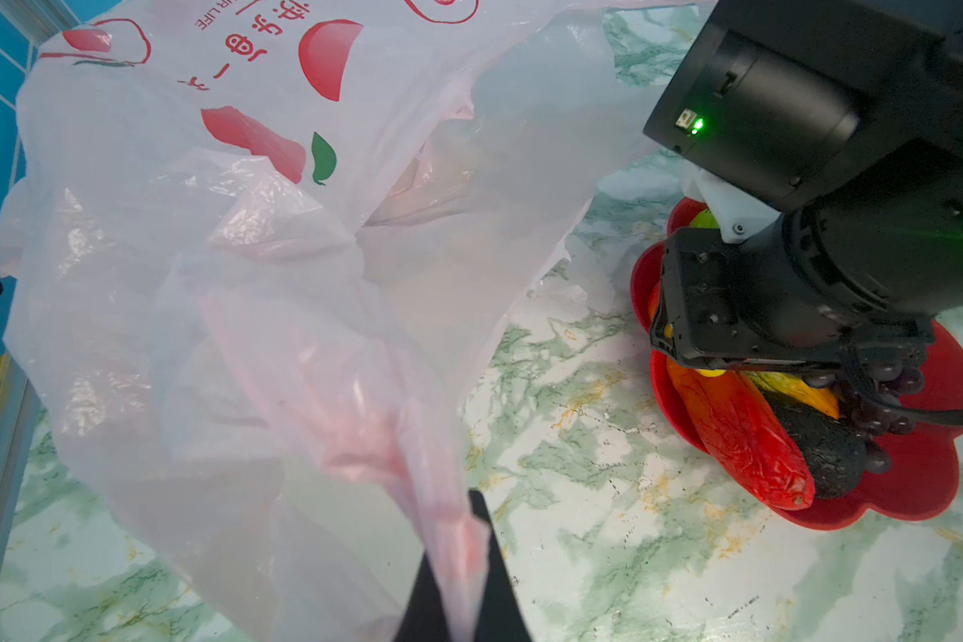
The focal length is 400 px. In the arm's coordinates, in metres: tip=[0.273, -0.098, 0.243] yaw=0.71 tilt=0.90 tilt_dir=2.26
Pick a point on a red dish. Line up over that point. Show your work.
Red dish: pixel (912, 492)
Where the gripper would land: (455, 513)
Error right in the picture ≈ 0.315 m
Error up in the picture ≈ -0.003 m
Picture right, in the arm's axes = (cos(yaw), sin(yaw)) = (cos(0.71), sin(0.71)) = (0.758, 0.652)
Picture up, in the arm's axes = (-sin(yaw), cos(yaw)) = (-0.652, 0.758)
Move = error right × picture right + error up × picture up = 0.315 × (0.758, 0.652) + (-0.003) × (-0.652, 0.758) = (0.241, 0.203) m
Goal = tip + move = (0.273, -0.098) + (0.241, 0.203) = (0.514, 0.105) m
Distance to move = √(0.241² + 0.203²) = 0.315 m
Lined up to begin with (within 0.02 m)? 0.315 ≥ 0.02, so no
